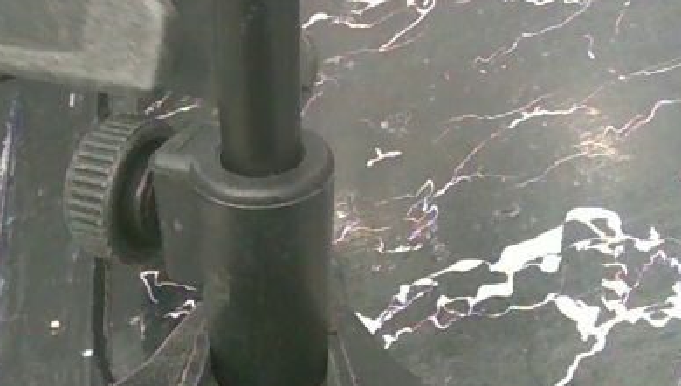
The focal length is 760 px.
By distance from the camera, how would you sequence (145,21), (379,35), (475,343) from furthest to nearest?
(379,35) > (475,343) > (145,21)

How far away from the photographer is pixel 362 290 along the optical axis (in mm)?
325

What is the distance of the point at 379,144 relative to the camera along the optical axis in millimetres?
358

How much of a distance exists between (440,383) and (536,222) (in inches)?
2.98

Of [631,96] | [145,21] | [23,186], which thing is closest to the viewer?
[145,21]

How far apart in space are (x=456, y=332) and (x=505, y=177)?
0.233 feet

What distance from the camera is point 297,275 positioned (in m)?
0.11

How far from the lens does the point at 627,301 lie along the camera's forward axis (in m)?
0.28

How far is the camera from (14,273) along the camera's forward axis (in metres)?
0.40

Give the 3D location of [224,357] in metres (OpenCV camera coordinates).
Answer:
(-0.019, 0.026, 0.118)

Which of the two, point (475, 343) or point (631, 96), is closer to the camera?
point (475, 343)

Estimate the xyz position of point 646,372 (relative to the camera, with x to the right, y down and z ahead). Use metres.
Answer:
(0.107, 0.063, 0.271)

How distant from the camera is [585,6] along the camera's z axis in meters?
0.35

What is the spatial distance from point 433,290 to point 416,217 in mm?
35

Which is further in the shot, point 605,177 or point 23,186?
point 23,186

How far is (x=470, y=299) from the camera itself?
1.004ft

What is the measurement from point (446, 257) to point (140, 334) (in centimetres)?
15.2

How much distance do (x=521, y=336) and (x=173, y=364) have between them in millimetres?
203

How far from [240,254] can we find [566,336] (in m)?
0.21

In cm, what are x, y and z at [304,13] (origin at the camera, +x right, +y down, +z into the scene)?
(-2.0, -9.8, 41.8)

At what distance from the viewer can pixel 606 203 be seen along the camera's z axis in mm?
306

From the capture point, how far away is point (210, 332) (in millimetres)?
118

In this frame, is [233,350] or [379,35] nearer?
[233,350]
